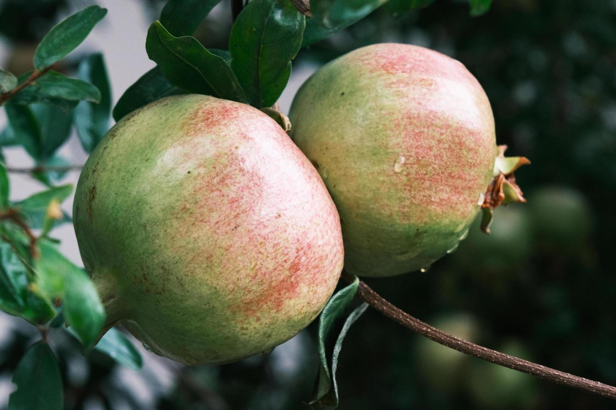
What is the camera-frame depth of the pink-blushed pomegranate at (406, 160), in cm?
37.9
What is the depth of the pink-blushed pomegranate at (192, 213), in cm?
35.3
